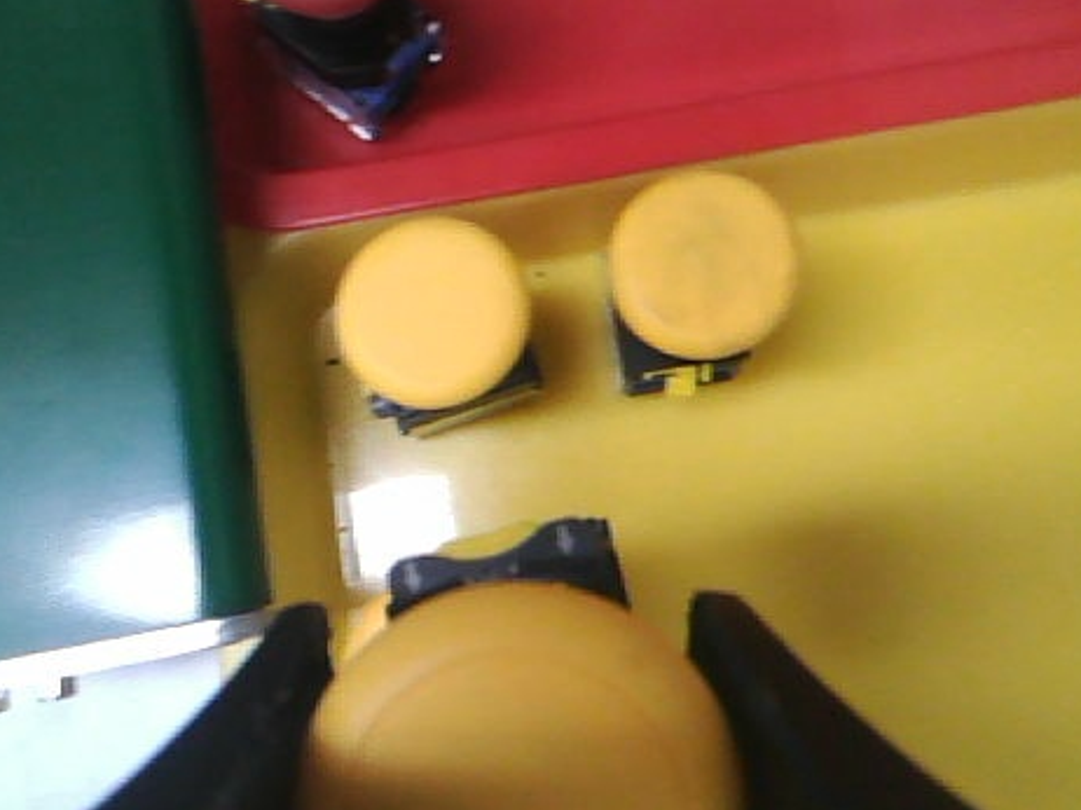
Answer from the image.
Someone wants to drag the yellow tray at (x=976, y=483) to the yellow button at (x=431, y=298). Do they drag it right or left in the picture?
A) left B) right
=> A
Does the yellow button measure narrower than 70 millimetres?
A) No B) Yes
=> B
In the image, to move the yellow button to the yellow tray at (x=976, y=483), is the direction down or up?
A) up B) down
=> B
